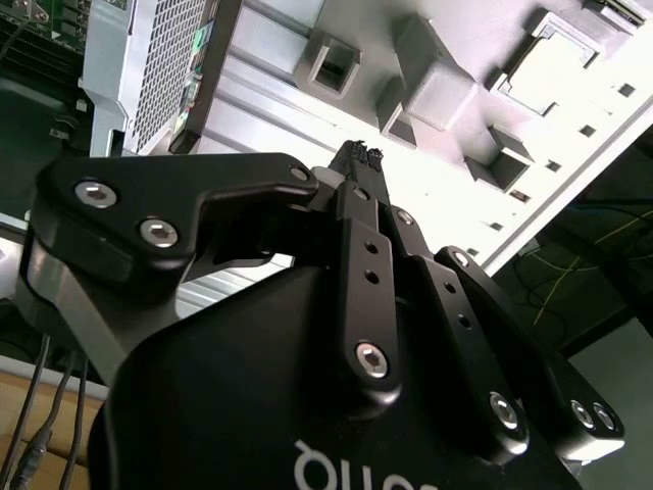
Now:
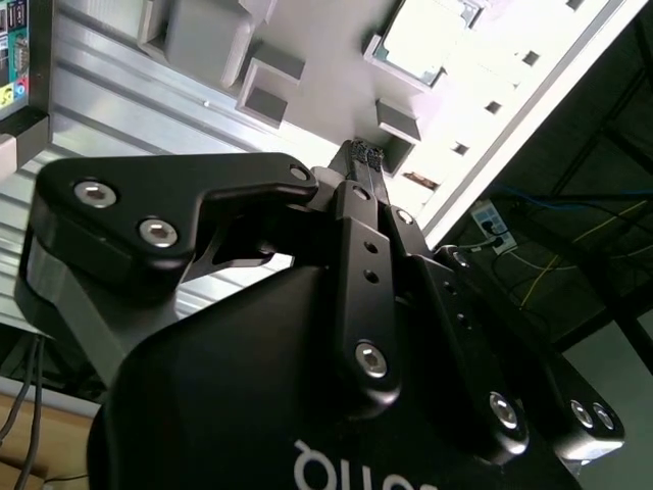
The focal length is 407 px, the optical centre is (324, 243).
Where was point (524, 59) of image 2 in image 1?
[620, 90]
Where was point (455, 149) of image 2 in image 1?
[548, 166]
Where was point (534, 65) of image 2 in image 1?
[629, 97]
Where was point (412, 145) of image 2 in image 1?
[527, 166]
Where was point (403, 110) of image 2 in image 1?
[511, 134]
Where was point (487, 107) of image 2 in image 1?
[581, 131]
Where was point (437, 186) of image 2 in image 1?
[527, 198]
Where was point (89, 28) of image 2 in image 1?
[246, 62]
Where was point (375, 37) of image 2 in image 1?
[503, 75]
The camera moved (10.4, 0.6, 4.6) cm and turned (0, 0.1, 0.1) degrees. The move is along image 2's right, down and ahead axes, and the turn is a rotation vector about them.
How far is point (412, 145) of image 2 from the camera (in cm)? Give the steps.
Match in image 1: (527, 166)
Lens distortion: small
With the camera's turn undone = (527, 166) rotated by (0, -0.1, -0.1) degrees = (526, 166)
Shift in x = 526 - 412 = 114 px
Pixels from centre = 526 - 324 = 202 px
Depth = (focal length * move right - pixels from centre * move ahead) / shift = (407 * 10.4 - 202 * 4.6) / 114 = (4232.8 - 929.2) / 114 = 3303.6 / 114 = 29.0 cm
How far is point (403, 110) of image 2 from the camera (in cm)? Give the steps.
Match in image 1: (511, 134)
Lens distortion: small
With the camera's turn undone = (511, 134) rotated by (0, -0.1, -0.1) degrees = (510, 134)
Shift in x = 510 - 403 = 107 px
Pixels from centre = 510 - 324 = 186 px
Depth = (focal length * move right - pixels from centre * move ahead) / shift = (407 * 10.4 - 186 * 4.6) / 107 = (4232.8 - 855.6) / 107 = 3377.2 / 107 = 31.6 cm
